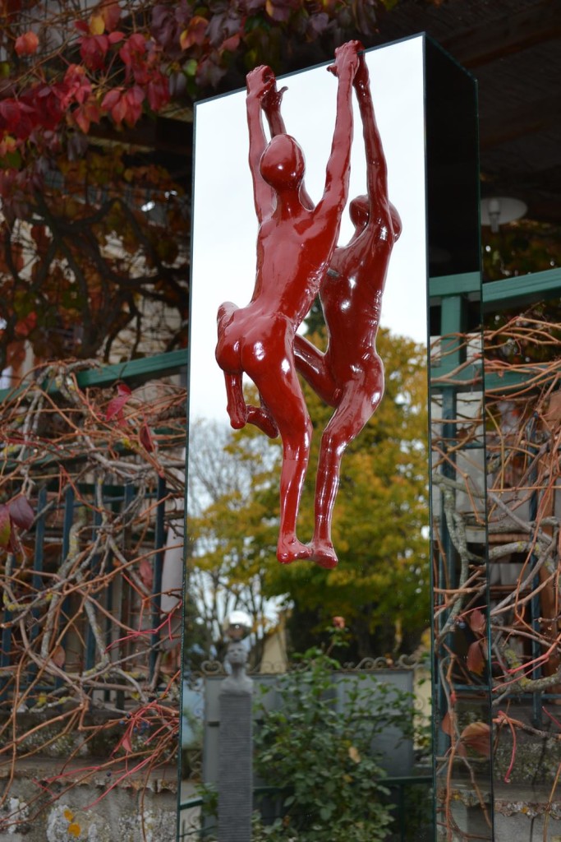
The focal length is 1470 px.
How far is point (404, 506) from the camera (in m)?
2.176
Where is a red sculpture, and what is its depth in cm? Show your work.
Position in the image: (296, 289)
Edge pixels: (301, 555), (338, 49)
Apparent size = √((338 - 301)² + (555 - 49)²) = 507 px
True size ≈ 63.0 cm
Distance from the camera = focal length · true size / apparent size = 1470 · 63.0 / 507 = 182.7 cm
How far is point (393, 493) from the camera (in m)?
2.165
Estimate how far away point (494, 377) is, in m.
2.561
